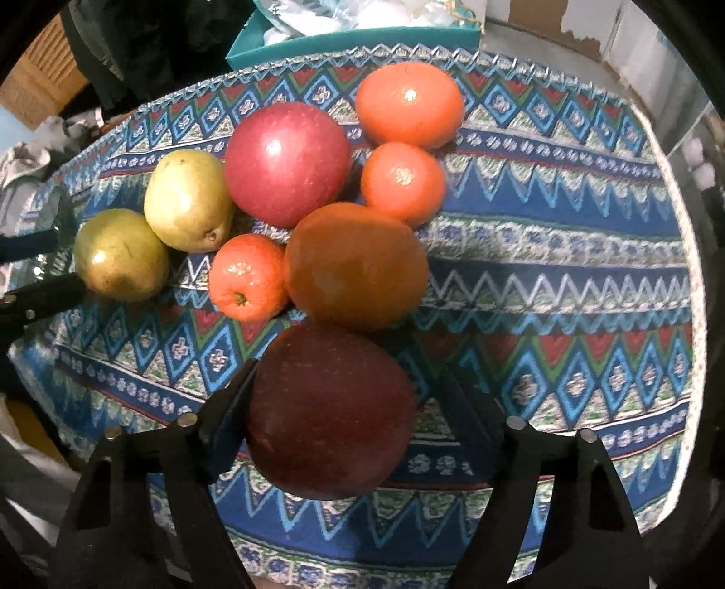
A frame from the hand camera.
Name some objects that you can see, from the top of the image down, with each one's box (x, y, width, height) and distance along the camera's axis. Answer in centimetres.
- orange tangerine: [355, 62, 109, 87]; 12.1 cm
- dark red apple: [225, 102, 126, 126]; 11.2 cm
- orange tangerine: [361, 142, 85, 86]; 12.4 cm
- yellow green pear: [144, 150, 90, 102]; 12.8 cm
- orange tangerine: [283, 202, 145, 130]; 10.3 cm
- dark red apple: [247, 323, 169, 177]; 7.8 cm

